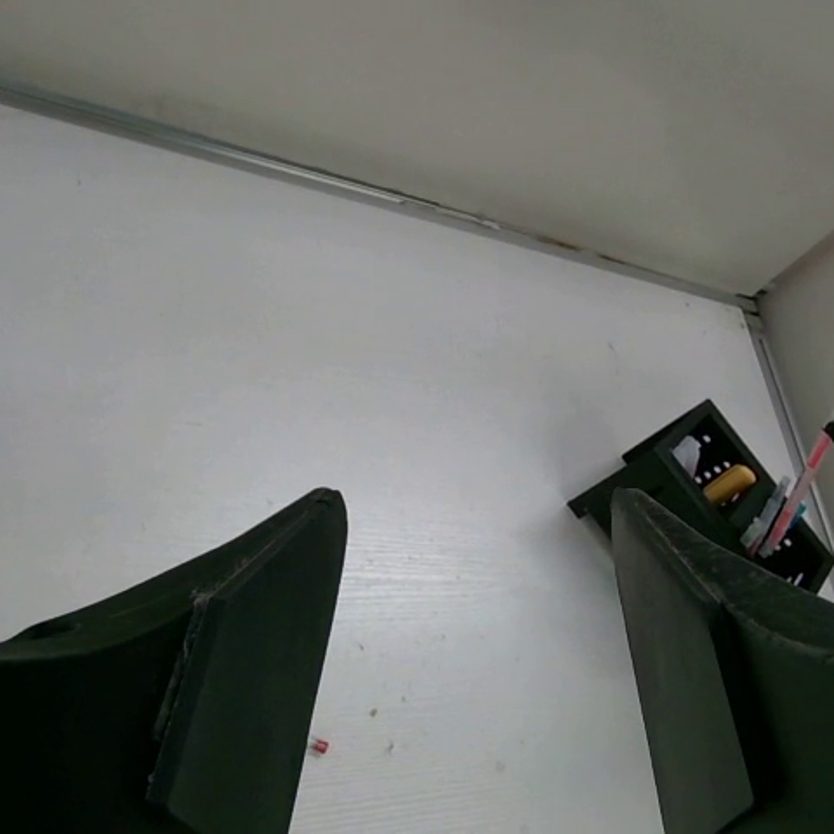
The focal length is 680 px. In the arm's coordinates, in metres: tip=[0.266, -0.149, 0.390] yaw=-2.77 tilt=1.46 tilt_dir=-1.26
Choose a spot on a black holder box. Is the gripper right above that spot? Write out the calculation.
Black holder box: pixel (650, 469)
Going straight down, the gripper lands at: (214, 725)
Gap right in the picture ≈ 0.286 m
Gap up in the picture ≈ 0.202 m
Picture right, in the arm's axes = (cos(yaw), sin(yaw)) = (cos(-2.77), sin(-2.77)) = (-0.932, -0.363)
Picture up, in the arm's axes = (-sin(yaw), cos(yaw)) = (0.363, -0.932)
Move = gap right × picture right + gap up × picture up = 0.286 × (-0.932, -0.363) + 0.202 × (0.363, -0.932) = (-0.193, -0.292) m
New position = tip + move = (0.266, -0.149) + (-0.193, -0.292) = (0.073, -0.441) m
Length of the move = √((-0.193)² + (-0.292)²) = 0.350 m
Lined up (within 0.02 m)? 0.350 ≥ 0.02, so no
